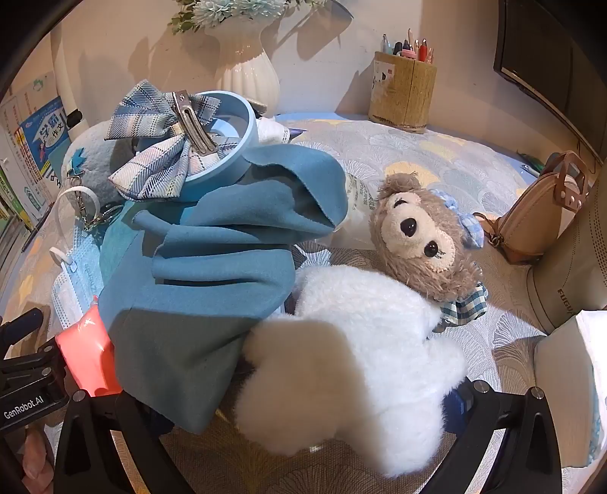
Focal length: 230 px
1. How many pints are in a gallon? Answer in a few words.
Eight pints
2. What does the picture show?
A gripper reaches over a cluttered table with a white fluffy item, a brown teddy bear, blue-teal fabric, a plaid bow, a vase of flowers and a pen holder.
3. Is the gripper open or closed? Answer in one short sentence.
The gripper is open.
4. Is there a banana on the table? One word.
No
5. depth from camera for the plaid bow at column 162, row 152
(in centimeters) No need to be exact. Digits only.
8
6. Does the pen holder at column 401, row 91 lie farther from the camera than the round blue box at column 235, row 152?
Yes.
